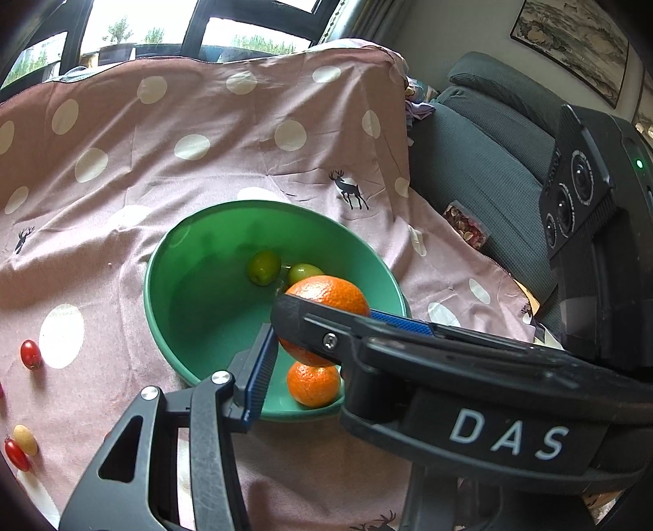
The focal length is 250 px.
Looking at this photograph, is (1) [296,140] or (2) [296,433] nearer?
(2) [296,433]

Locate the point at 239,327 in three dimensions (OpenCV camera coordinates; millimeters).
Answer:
(-82, 56, 221)

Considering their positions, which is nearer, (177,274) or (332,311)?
(332,311)

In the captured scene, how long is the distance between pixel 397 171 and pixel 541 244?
42.7cm

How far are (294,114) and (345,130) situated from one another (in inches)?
4.51

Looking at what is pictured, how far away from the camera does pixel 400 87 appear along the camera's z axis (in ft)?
1.642

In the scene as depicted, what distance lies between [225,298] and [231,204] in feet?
0.303

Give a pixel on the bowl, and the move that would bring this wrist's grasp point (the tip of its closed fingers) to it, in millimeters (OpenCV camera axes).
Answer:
(196,229), offset (-117, -69, 72)

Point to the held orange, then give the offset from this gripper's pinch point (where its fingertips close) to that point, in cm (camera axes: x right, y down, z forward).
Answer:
[327, 294], offset (0.0, -2.2, -1.1)

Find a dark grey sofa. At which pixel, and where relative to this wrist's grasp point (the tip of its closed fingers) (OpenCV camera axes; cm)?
(482,163), offset (43.7, -32.7, 43.6)

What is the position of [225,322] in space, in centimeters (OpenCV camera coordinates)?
(-9.6, 5.1, 21.9)

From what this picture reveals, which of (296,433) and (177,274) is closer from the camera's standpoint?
(296,433)

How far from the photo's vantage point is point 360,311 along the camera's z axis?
0.124 metres

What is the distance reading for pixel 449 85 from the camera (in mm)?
791

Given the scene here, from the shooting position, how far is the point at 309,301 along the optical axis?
9.4 centimetres

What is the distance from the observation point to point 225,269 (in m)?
0.249

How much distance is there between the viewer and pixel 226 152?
40.8cm

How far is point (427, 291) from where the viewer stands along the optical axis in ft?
1.257

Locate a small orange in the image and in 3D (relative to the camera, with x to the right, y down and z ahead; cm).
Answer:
(313,385), at (-1.0, 8.8, 17.3)

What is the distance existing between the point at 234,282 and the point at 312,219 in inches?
4.13

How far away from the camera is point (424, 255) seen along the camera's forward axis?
1.553 ft
